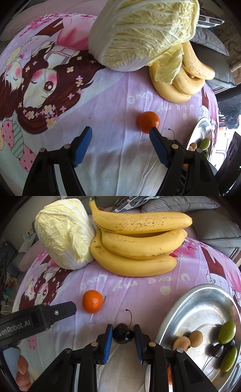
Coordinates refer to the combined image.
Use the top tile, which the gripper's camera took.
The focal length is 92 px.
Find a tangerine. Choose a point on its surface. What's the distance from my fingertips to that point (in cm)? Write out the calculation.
Where the fingertips would meet: pixel (119, 127), depth ≈ 13.1 cm
Tangerine: pixel (148, 121), depth ≈ 13.3 cm
Ahead = object depth - fingertip depth = 13.3 - 13.1 = 0.2 cm
Right of the fingertips ≈ 4.3 cm
Down from the fingertips ≈ -0.7 cm
Total distance = √(ahead² + right² + down²) = √(0.2² + 4.3² + (-0.7)²) = 4.4 cm
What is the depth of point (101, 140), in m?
0.132
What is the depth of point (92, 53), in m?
0.131
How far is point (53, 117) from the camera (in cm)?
11.8
